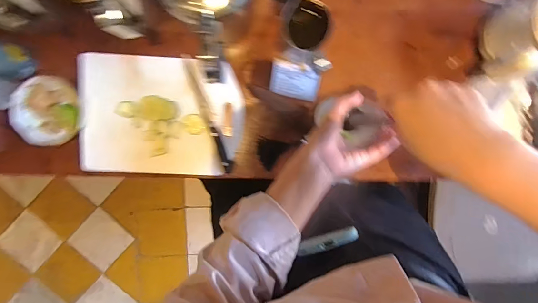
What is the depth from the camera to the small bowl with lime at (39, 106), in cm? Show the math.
Edges: (7, 110), (79, 110)
Physical size parallel to the image plane ~ 12.9 cm
Apparent size = 79 - 7 = 72 px
Focal length ~ 330 px
Distance = focal length * physical size / apparent size = 330 * 12.9 / 72 = 59.1 cm
